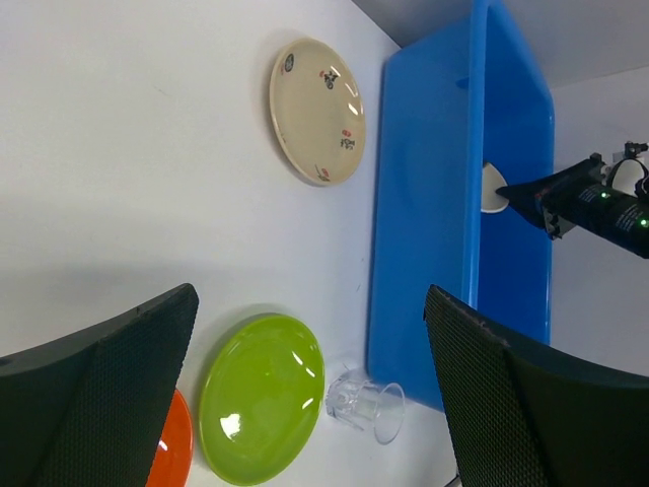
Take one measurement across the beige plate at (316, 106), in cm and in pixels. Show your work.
True size ≈ 14.8 cm
Edge pixels: (301, 40), (333, 184)
Size in pixels = √((333 - 301)² + (184 - 40)²) = 148 px
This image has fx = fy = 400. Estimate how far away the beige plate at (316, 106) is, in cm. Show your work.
Distance = focal length · true size / size in pixels = 400 · 14.8 / 148 = 40.0 cm
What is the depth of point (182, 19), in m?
0.311
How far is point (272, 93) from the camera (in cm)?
36.6
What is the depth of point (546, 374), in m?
0.069
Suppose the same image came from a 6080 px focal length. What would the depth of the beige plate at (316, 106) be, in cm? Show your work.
Distance = focal length · true size / size in pixels = 6080 · 14.8 / 148 = 608.0 cm
